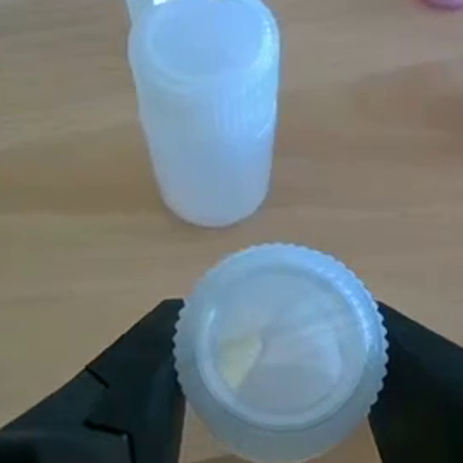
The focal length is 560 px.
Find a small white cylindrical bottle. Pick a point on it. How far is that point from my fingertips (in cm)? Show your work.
Where the fingertips would meet: pixel (275, 333), depth ≈ 11.0 cm
Small white cylindrical bottle: pixel (205, 33), depth ≈ 11.4 cm
Forward = object depth - fingertip depth = 11.4 - 11.0 = 0.4 cm
Right of the fingertips ≈ -1.4 cm
Down from the fingertips ≈ -6.0 cm
Distance = √(forward² + right² + down²) = √(0.4² + (-1.4)² + (-6.0)²) = 6.2 cm
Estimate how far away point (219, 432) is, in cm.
9.0
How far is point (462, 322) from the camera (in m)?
0.15
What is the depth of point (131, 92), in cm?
18.2
